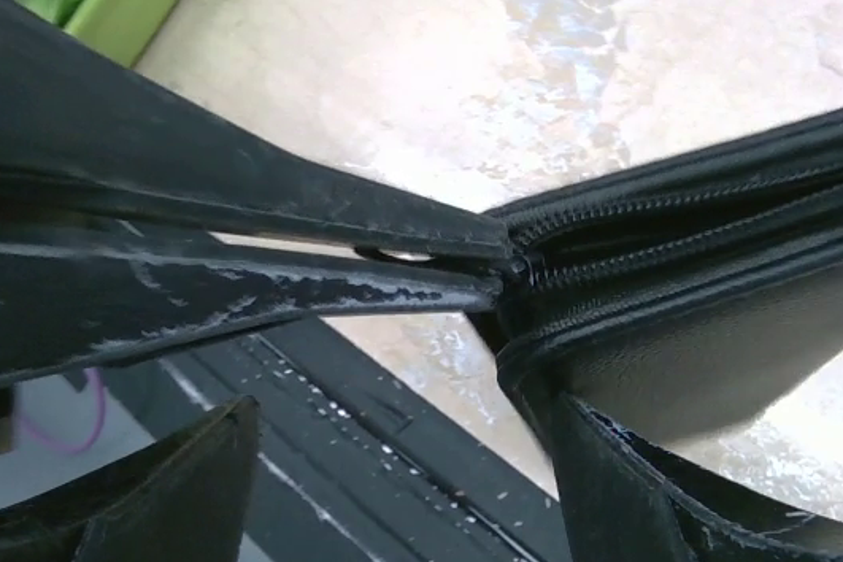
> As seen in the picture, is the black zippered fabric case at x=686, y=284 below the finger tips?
no
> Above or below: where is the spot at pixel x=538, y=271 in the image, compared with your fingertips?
above
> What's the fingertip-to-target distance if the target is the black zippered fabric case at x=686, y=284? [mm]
70 mm
